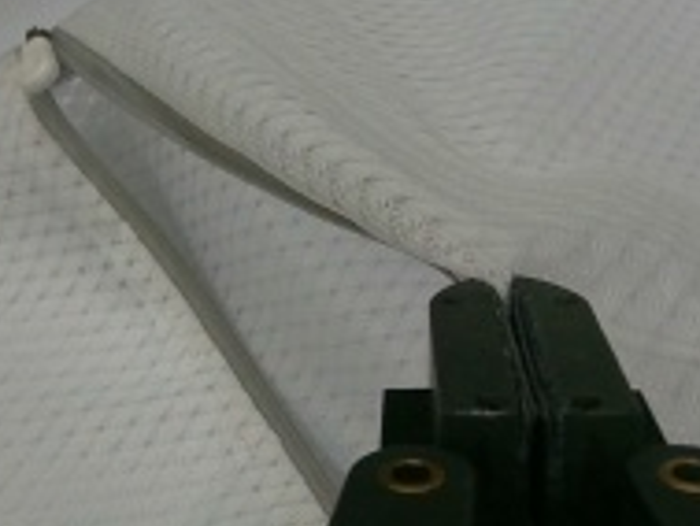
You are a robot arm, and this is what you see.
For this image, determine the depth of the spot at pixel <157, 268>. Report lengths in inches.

8.6 inches

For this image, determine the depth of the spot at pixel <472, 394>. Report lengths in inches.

3.2 inches

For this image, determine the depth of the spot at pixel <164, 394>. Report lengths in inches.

8.1 inches

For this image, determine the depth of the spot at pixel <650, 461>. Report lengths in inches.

2.8 inches

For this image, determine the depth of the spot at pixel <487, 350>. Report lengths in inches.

3.6 inches

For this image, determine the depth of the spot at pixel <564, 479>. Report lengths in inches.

3.0 inches

